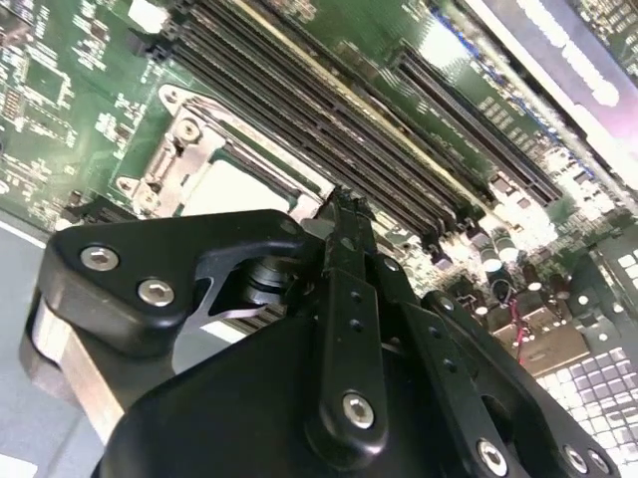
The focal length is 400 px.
How much extra distance from the camera does pixel 636,360 have compared with pixel 215,273 (centimeters)? Roughly is fine. Write numbers in words. -> Seven centimetres.
I'd like the distance from the camera to the cpu at 240,183. Give it in centimeters. Roughly is fine. Write numbers in words. -> Seventeen centimetres.
Could you tell me how far apart the cpu at 240,183 and pixel 618,250 really are (centimeters)? Roughly is fine. Write numbers in words. -> Seventeen centimetres.
Is pixel 618,250 nearer than 7 centimetres to the camera or not? -> No.
What's the depth of pixel 557,385 in this frame (centimeters)? Roughly is fine. Write numbers in words. -> Eighteen centimetres.
